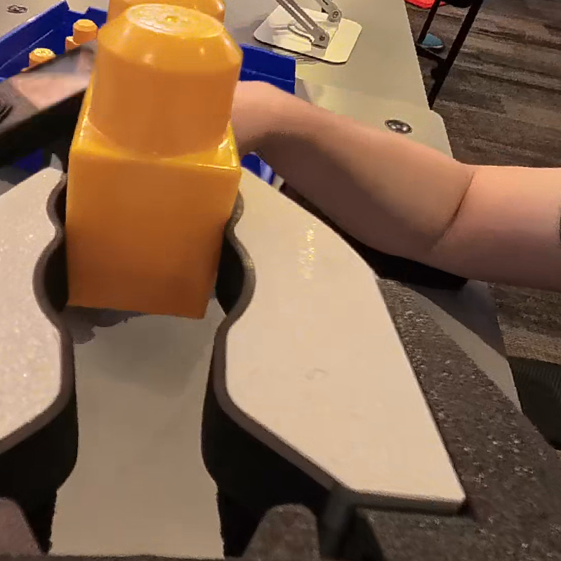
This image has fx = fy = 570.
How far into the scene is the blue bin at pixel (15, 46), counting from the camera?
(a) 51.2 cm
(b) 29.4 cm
(a) 51.2 cm
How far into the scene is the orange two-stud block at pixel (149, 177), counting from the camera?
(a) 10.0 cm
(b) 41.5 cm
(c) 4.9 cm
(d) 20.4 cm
(a) 10.0 cm
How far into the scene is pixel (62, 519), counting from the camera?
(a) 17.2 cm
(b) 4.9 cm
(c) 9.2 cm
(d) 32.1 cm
(d) 32.1 cm
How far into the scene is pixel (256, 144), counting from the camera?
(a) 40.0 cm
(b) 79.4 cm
(a) 40.0 cm
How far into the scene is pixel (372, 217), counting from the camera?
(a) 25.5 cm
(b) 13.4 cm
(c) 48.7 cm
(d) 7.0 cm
(c) 48.7 cm
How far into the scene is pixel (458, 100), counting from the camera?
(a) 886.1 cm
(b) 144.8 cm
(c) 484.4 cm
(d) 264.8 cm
(d) 264.8 cm
